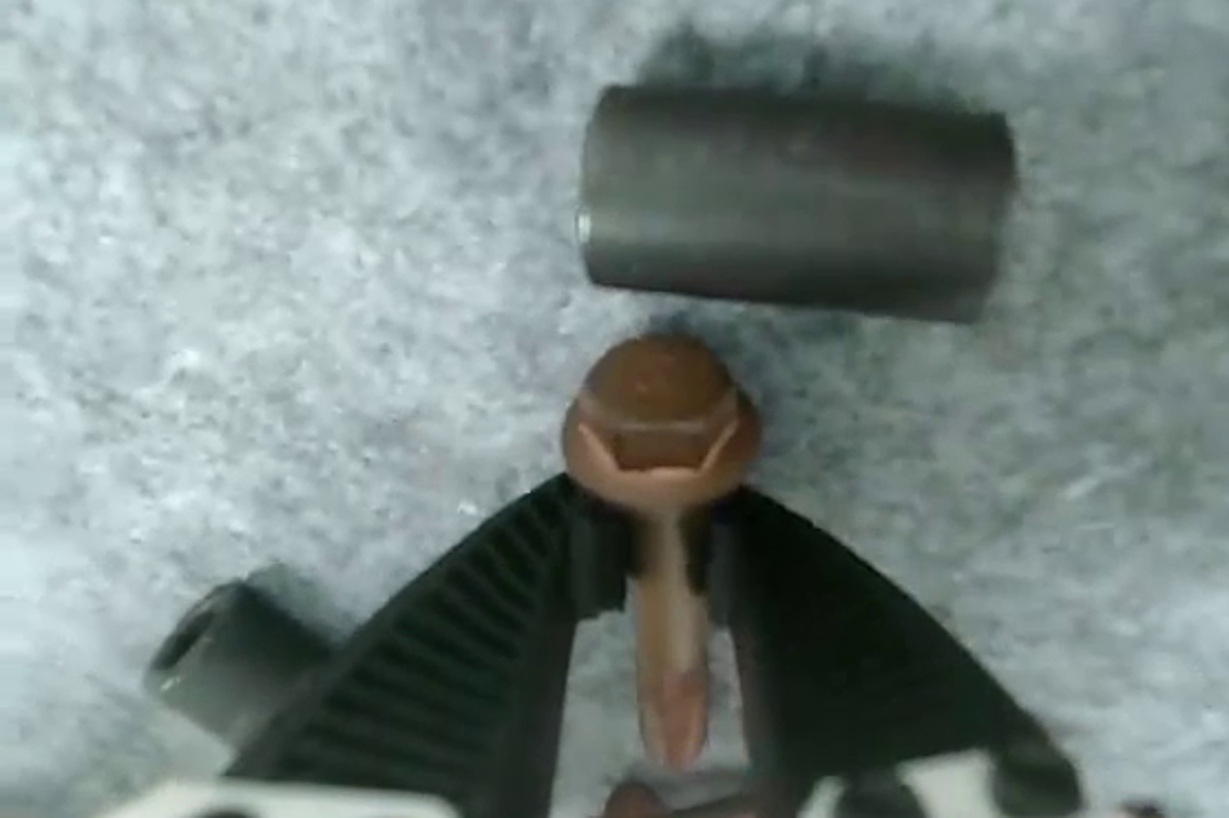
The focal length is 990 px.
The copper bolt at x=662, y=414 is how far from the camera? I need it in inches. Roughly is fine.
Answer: 4 inches
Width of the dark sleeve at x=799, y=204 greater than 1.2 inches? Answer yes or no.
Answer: No
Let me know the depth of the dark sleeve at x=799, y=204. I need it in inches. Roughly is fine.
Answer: 3 inches
